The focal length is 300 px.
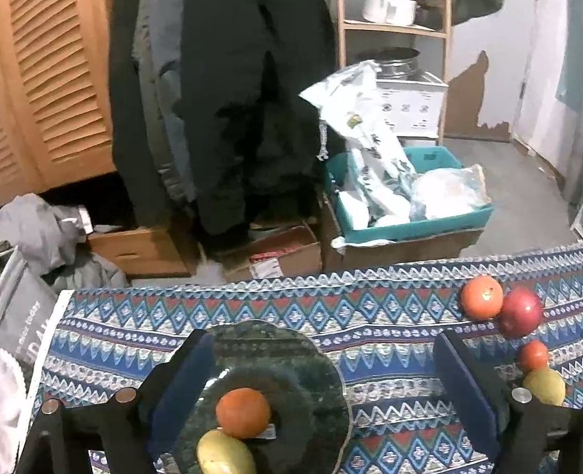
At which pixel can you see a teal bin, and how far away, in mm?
(413, 212), 613 mm

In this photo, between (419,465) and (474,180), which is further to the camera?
(474,180)

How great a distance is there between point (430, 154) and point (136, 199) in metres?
0.757

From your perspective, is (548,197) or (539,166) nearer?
(548,197)

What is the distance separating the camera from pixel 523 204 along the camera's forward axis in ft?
3.613

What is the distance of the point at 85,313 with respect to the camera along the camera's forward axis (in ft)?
1.368

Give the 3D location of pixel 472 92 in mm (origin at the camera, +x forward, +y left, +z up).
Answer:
(1362, -1012, 853)

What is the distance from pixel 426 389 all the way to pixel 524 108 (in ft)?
6.261

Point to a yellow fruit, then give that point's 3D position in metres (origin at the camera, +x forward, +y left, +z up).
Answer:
[544,386], at (0.235, -0.302, -0.181)

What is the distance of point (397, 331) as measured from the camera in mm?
372

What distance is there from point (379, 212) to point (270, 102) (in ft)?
1.080

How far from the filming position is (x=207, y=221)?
0.619 m

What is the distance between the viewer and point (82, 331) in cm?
39.8

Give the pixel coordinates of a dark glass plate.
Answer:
[320,379]

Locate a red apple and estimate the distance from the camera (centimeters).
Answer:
(520,311), 31.7 centimeters

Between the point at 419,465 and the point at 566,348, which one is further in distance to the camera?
the point at 566,348

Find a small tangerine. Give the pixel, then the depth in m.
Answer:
(534, 355), 0.288 m

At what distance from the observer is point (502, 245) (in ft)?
3.070

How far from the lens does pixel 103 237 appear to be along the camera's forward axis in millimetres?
830

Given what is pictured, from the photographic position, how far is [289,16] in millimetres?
469

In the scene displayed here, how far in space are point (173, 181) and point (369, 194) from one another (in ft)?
1.369

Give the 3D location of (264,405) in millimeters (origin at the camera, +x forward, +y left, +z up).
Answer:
(296, 33, -184)

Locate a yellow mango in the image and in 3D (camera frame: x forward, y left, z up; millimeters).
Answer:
[227, 459], at (242, 73, -224)
